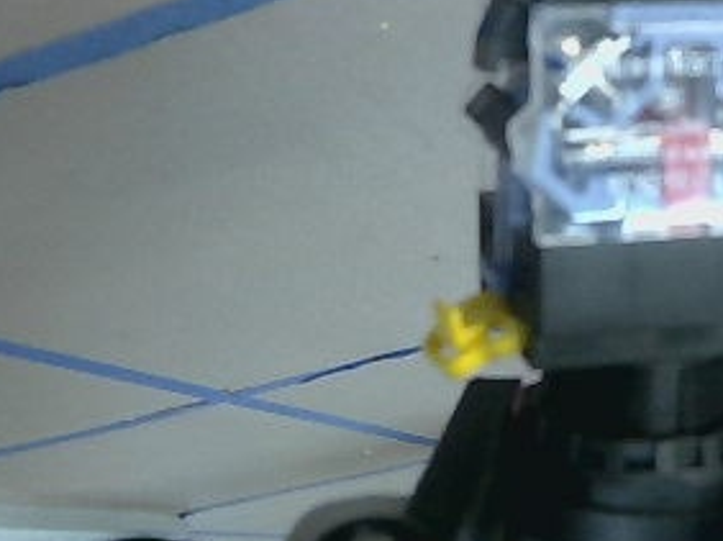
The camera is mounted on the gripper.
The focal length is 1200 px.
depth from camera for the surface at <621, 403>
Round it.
approx. 0.12 m
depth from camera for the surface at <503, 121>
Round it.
approx. 0.12 m
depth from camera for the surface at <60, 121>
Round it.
approx. 0.24 m
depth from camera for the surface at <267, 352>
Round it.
approx. 0.42 m
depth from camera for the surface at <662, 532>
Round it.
approx. 0.12 m
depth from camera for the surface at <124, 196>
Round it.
approx. 0.28 m
